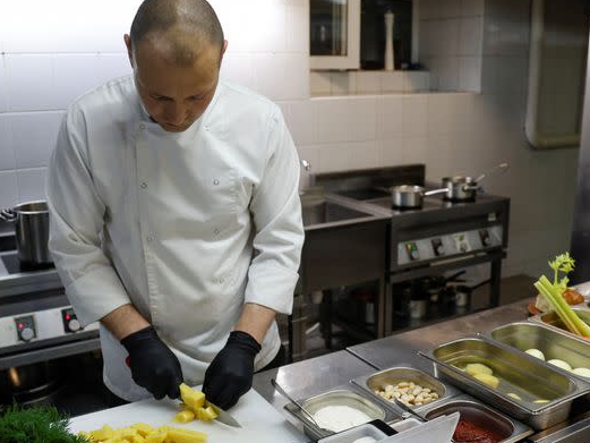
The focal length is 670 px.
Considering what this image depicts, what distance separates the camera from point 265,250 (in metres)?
1.72

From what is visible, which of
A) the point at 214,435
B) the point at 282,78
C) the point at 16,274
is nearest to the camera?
the point at 214,435

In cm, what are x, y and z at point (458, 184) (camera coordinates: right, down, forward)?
(86, -20, 351)

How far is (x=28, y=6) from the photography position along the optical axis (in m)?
2.78

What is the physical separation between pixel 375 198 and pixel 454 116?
875mm

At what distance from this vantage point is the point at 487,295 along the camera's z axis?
13.8 feet

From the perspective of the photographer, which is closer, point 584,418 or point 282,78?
point 584,418

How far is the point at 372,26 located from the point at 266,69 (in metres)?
1.14

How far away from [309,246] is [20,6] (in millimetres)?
1537

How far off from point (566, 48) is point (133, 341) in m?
4.04

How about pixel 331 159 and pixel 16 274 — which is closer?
pixel 16 274

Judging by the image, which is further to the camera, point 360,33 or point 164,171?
point 360,33

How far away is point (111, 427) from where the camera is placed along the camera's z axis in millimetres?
1338

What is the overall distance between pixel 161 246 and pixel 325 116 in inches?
83.5

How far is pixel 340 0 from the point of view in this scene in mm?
3798

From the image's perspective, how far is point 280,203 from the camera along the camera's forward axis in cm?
175

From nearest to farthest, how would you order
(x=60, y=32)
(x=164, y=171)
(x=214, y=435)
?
(x=214, y=435)
(x=164, y=171)
(x=60, y=32)

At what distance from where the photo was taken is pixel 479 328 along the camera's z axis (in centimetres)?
181

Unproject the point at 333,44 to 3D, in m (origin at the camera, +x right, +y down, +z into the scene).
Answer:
(0.22, -1.01, 3.87)

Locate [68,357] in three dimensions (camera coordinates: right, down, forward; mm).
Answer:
(-870, 523, 2562)

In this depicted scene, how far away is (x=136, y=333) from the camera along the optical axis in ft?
5.12

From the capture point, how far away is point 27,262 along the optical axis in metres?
2.41

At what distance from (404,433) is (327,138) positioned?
275 centimetres
